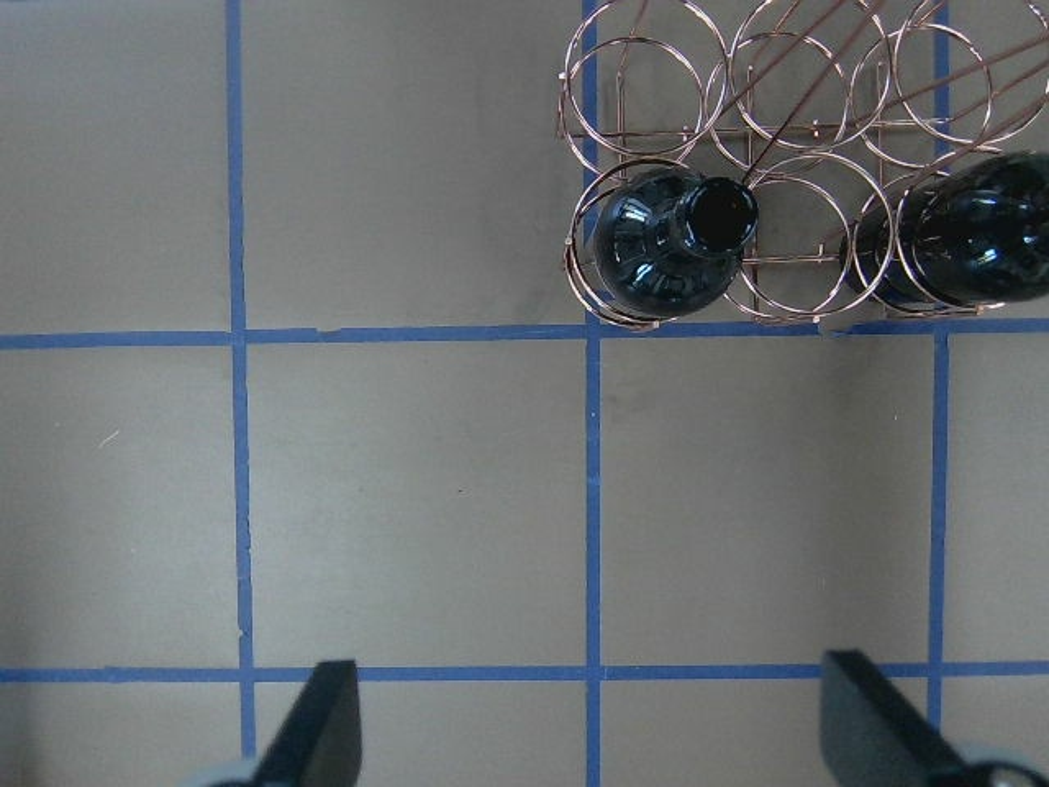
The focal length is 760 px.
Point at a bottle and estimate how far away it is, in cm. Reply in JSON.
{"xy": [676, 228], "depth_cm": 27.9}
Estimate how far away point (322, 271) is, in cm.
52.0
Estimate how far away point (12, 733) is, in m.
0.54
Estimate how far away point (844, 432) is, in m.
0.52
